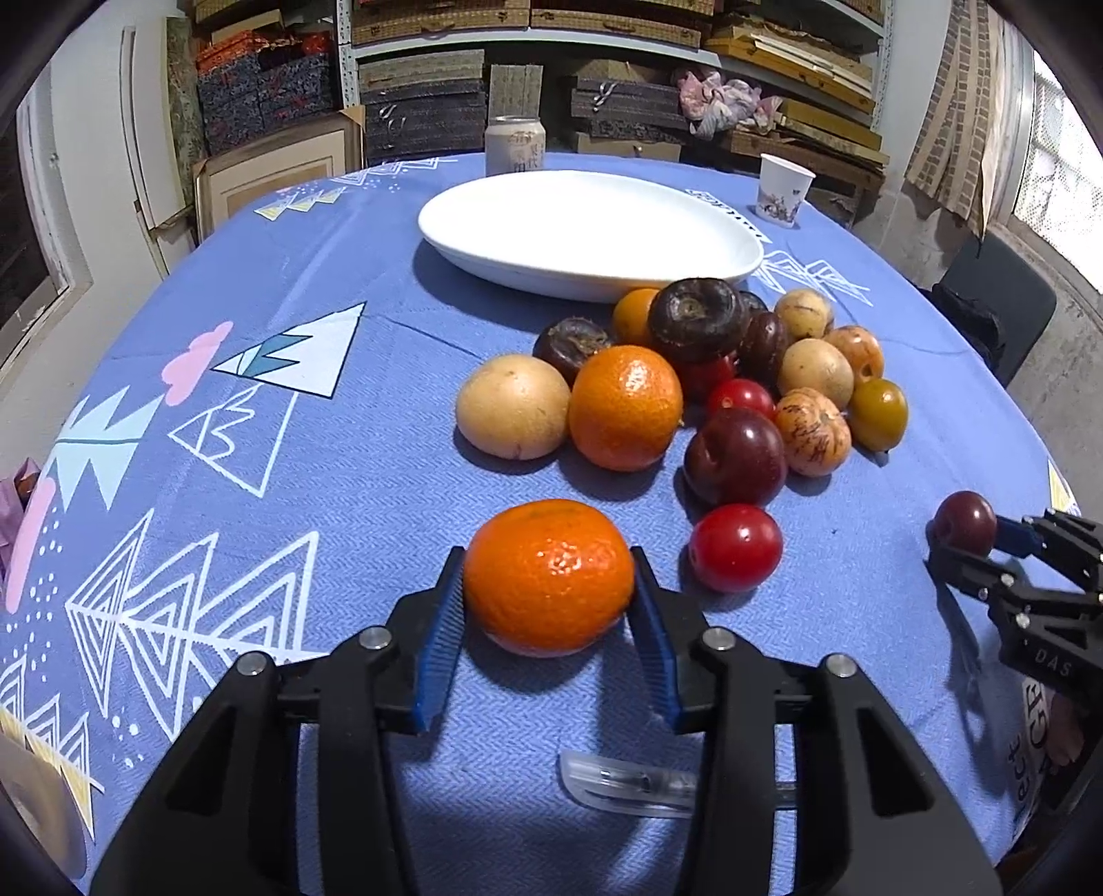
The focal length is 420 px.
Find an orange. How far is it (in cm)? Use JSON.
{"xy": [549, 573], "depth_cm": 9.4}
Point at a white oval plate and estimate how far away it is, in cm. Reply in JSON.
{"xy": [564, 234], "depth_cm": 30.7}
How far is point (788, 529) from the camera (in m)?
0.152
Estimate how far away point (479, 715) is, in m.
0.109
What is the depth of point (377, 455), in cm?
17.0
